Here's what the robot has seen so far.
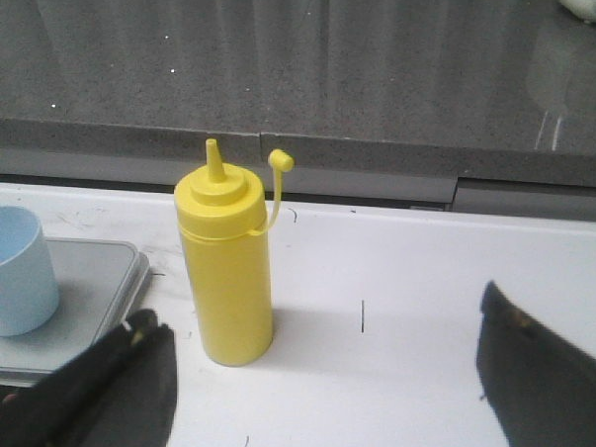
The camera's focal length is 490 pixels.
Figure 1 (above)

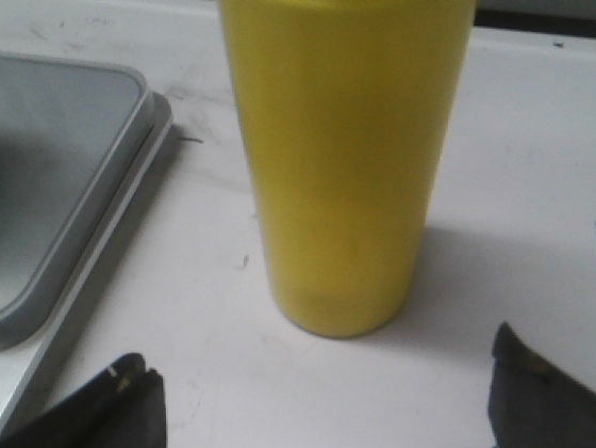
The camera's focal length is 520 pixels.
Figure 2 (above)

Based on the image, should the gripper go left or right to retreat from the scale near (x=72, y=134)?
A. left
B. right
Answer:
B
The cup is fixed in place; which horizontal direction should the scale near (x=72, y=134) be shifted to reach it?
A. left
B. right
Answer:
B
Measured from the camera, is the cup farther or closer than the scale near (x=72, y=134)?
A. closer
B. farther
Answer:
A
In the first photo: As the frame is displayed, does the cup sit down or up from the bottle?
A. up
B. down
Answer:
B
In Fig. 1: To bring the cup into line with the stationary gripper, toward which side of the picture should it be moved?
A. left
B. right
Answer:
B
